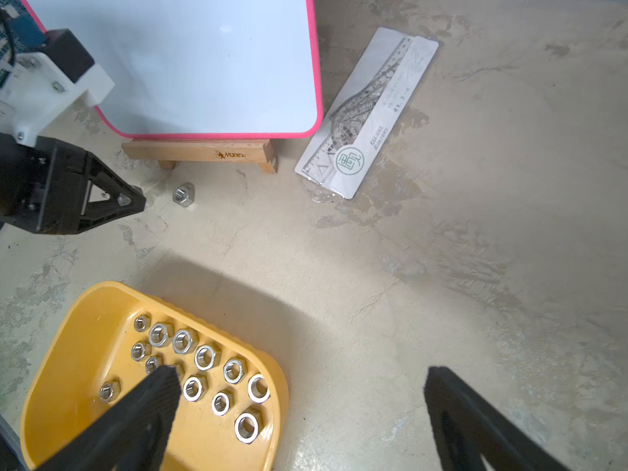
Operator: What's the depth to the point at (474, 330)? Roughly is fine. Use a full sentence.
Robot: The point at (474, 330) lies at roughly 25 cm from the camera.
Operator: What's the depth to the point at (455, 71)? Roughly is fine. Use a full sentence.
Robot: The point at (455, 71) lies at roughly 32 cm from the camera.
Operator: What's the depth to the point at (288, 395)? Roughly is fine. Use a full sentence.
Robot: The point at (288, 395) lies at roughly 25 cm from the camera.
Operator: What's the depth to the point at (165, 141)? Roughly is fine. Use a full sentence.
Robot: The point at (165, 141) lies at roughly 31 cm from the camera.
